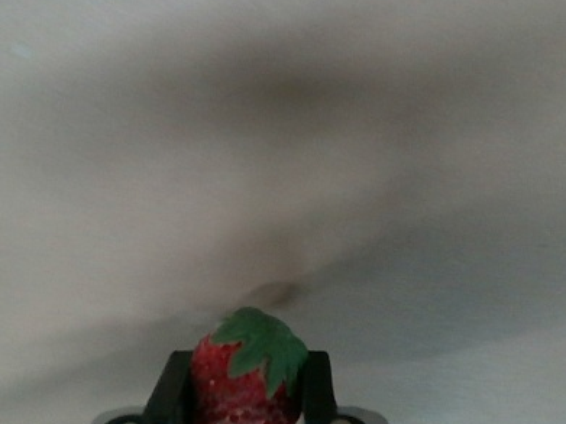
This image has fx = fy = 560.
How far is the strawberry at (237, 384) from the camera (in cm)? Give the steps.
True size: about 2.6 cm
Edge pixels: (193, 384), (296, 384)
Apparent size = 296 - 193 = 103 px
Depth = focal length * true size / apparent size = 560 * 2.6 / 103 = 14.1 cm
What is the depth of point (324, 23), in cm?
13.5
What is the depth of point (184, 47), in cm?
13.7
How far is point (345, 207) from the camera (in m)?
0.15
